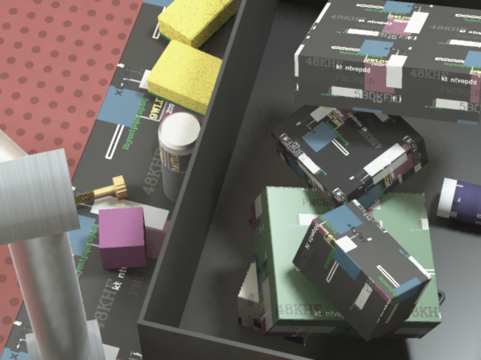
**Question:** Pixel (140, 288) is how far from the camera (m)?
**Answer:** 1.92

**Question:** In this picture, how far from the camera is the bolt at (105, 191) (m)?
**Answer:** 1.96

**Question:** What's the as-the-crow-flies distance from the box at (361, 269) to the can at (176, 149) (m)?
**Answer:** 0.30

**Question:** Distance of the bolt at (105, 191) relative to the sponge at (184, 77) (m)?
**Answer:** 0.18

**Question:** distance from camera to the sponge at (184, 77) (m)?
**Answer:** 2.03

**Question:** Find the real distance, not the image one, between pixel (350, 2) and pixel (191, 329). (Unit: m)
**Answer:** 0.42

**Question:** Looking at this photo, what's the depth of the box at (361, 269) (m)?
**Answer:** 1.67

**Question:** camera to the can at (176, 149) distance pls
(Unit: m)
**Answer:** 1.86

